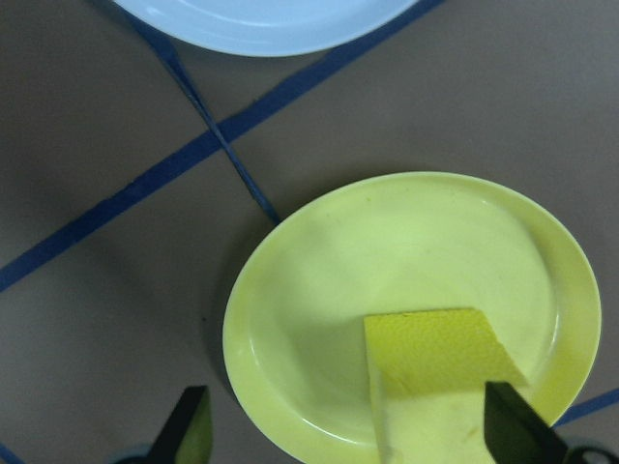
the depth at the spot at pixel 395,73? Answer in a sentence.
The depth is 20.7 cm.
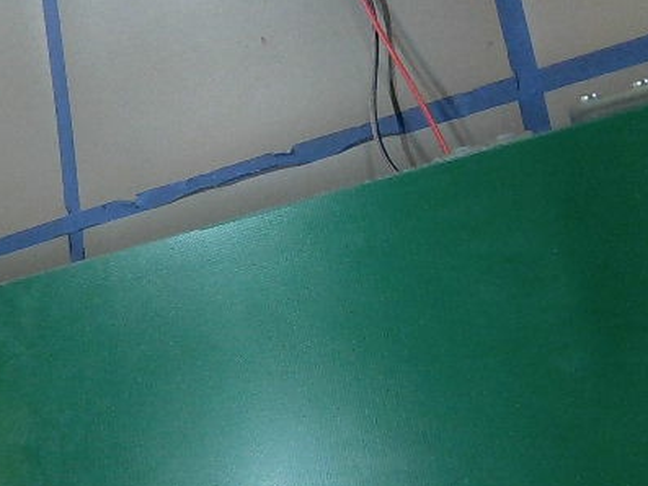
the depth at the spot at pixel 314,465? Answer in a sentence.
The depth is 25.4 cm.
